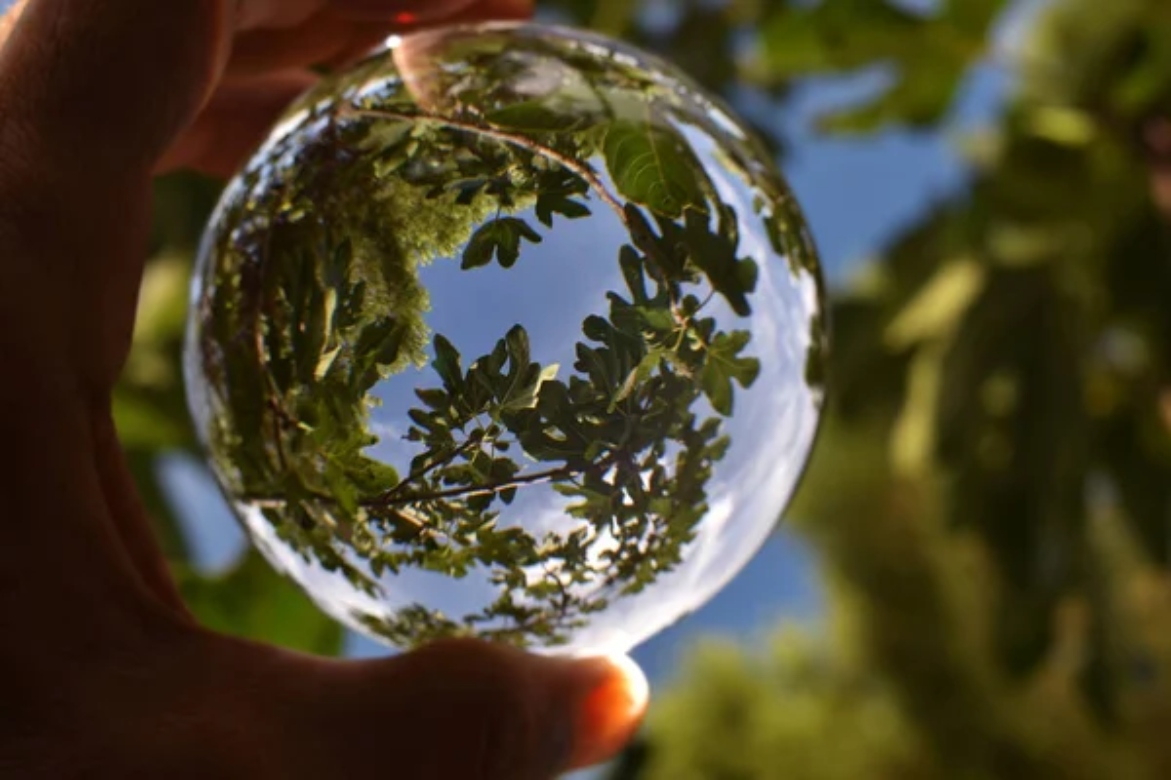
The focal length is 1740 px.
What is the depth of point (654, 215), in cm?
21.7
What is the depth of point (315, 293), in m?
0.22
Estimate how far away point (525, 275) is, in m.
0.21
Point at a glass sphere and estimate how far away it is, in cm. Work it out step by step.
Position in the image: (508, 340)
Opposite edges: (198, 293), (818, 392)
Apparent span = √((818 - 198)² + (392 - 293)²) = 628 px
Physical span ≈ 8.0 cm
Distance = focal length · physical span / apparent span = 1740 · 8.0 / 628 = 22.2 cm
